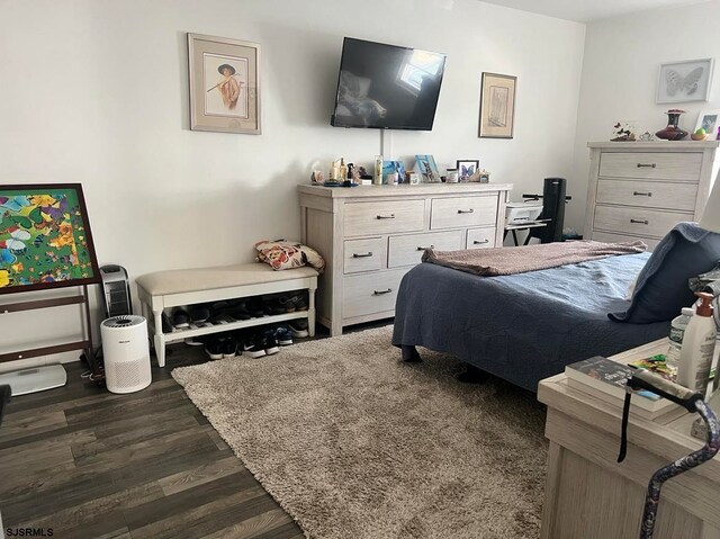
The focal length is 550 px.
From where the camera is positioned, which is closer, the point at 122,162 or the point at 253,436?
the point at 253,436

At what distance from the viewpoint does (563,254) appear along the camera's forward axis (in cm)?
321

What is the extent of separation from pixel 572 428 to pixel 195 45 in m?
3.02

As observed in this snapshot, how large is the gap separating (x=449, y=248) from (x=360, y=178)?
2.77 feet

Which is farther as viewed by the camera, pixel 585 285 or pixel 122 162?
pixel 122 162

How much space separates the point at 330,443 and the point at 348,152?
2.37 meters

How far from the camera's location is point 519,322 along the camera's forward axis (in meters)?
2.42

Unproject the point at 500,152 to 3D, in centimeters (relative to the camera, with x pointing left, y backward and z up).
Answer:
(-127, -495, 106)

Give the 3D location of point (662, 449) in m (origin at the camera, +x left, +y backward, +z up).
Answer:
(-0.62, -1.12, -0.37)

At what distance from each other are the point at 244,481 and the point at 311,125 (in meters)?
2.54

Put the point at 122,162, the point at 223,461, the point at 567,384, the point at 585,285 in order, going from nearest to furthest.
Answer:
the point at 567,384 → the point at 223,461 → the point at 585,285 → the point at 122,162

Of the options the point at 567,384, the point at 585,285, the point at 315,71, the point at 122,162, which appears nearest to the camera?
the point at 567,384

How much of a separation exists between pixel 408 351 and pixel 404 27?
2.50 meters

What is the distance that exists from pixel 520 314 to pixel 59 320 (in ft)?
8.34

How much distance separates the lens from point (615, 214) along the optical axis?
452 cm

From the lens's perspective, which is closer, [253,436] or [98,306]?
[253,436]

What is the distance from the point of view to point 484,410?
2.62m

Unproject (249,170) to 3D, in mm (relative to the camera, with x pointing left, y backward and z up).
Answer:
(738, -3648, 659)

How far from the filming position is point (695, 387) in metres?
1.22

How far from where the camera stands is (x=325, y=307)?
3727 millimetres

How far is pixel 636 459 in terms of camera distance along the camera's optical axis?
3.93 feet

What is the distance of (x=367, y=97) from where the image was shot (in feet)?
12.7

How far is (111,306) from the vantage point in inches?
123
